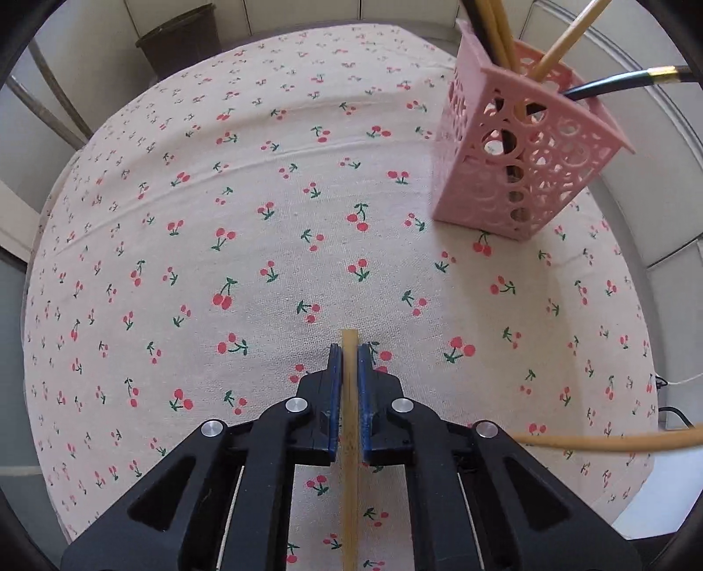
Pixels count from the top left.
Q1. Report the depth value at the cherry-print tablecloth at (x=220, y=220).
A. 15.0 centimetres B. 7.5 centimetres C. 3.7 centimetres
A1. A

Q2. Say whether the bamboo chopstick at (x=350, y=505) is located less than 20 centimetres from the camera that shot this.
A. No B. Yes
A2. B

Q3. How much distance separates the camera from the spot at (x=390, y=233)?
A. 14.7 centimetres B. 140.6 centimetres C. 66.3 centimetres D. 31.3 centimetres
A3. A

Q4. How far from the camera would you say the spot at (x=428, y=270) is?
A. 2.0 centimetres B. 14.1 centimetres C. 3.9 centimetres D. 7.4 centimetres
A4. B

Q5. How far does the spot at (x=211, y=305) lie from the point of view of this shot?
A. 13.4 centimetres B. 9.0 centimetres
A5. A

